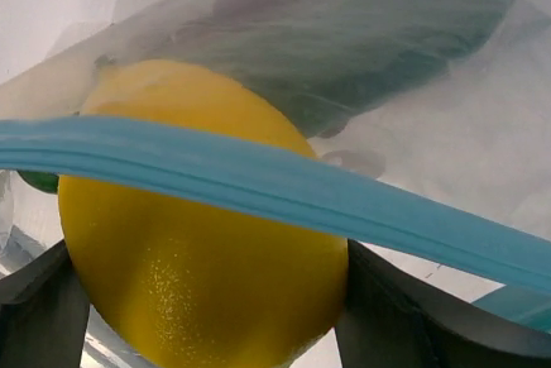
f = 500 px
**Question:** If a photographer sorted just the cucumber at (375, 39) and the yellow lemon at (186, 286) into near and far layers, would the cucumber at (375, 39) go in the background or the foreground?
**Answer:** the background

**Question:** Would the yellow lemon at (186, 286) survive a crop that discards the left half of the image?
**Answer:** no

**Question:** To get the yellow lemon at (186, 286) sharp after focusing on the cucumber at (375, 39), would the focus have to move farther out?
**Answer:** no

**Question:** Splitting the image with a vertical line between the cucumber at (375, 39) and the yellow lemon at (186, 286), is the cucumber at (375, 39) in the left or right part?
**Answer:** right

